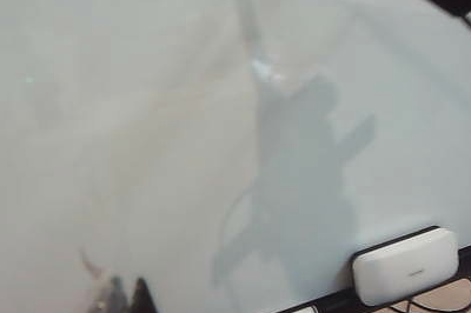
Q: Is the whiteboard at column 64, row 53 on the gripper's right or left side?
A: Left.
Q: From the tips of the fingers, how far forward along the approach axis is the whiteboard? Round it. Spell it out.
A: Fifteen inches.
